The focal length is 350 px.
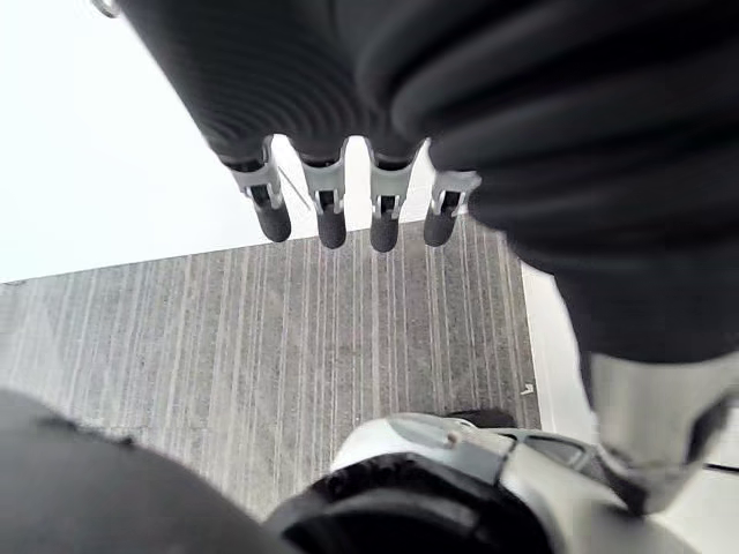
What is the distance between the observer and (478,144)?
61mm

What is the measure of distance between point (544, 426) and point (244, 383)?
55.6 cm

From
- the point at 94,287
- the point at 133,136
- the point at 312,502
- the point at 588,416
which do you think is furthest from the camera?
the point at 94,287

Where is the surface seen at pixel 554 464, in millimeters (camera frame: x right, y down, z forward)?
(74, 75, 148)

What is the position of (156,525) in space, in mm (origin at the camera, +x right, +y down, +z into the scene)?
(-45, 48, 69)

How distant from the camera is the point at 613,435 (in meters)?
0.094

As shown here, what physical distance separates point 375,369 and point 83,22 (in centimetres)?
60.9

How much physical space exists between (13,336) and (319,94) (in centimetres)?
126.7

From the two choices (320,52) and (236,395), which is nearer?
(320,52)

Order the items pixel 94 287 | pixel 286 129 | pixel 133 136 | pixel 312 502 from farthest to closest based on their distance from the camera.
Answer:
1. pixel 94 287
2. pixel 133 136
3. pixel 312 502
4. pixel 286 129

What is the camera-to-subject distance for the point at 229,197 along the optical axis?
2.165ft

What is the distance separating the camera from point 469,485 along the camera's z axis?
0.441 ft

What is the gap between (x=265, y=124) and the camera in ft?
0.277

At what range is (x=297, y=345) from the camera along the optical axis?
70.0 cm

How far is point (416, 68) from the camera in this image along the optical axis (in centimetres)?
5.8

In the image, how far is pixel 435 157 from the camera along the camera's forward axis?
72mm

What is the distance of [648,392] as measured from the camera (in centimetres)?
7.6

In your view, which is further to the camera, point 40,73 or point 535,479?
point 40,73

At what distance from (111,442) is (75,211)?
835 mm

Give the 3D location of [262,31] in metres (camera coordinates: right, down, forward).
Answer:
(-0.020, -0.044, 0.060)

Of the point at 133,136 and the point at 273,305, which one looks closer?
the point at 133,136

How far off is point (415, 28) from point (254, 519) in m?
0.108

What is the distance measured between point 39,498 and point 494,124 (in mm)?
113
